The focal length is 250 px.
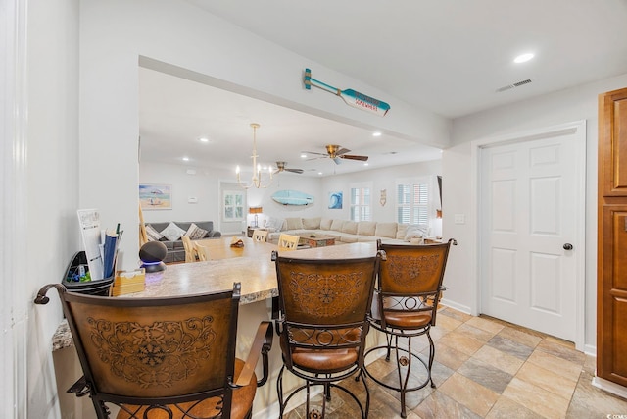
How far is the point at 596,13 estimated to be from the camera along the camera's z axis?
4.76 ft

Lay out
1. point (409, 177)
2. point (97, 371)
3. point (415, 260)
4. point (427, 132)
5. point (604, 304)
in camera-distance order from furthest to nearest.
point (409, 177) → point (427, 132) → point (604, 304) → point (415, 260) → point (97, 371)

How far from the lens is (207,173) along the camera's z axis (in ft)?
23.9

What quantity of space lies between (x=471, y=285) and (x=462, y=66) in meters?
2.42

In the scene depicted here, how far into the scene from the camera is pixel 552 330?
257cm

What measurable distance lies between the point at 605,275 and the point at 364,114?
211cm

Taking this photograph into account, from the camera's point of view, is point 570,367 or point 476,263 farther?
point 476,263

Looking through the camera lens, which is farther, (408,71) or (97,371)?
(408,71)

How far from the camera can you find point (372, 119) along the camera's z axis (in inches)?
91.6

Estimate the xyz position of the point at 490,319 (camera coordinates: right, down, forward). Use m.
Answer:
(2.09, 1.29, 2.94)

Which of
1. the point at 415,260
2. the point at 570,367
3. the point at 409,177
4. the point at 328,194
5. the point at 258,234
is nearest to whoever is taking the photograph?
the point at 415,260

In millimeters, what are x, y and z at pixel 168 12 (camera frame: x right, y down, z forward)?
(-772, -1044, 1321)

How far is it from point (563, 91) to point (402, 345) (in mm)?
2884

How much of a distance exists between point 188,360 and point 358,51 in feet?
6.68

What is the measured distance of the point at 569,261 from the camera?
2455 millimetres

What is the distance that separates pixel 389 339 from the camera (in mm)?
2211

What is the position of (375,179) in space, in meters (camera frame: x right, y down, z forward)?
(1.87, -0.91, 7.48)

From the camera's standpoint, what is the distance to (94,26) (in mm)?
1138

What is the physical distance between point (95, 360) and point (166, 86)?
2.45 metres

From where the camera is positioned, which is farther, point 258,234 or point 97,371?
point 258,234

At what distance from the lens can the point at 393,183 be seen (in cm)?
699

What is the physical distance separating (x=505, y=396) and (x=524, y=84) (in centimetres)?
260

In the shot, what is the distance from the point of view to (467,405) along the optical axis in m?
1.66
